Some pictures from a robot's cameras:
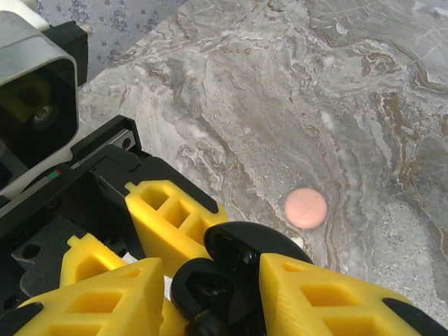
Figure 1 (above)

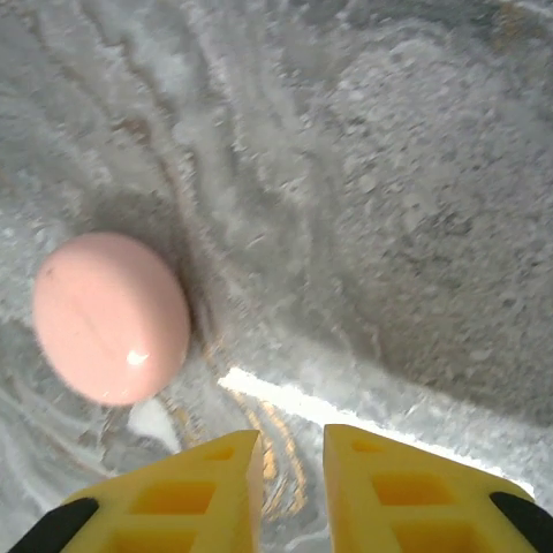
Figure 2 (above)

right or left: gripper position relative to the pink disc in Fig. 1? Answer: Left
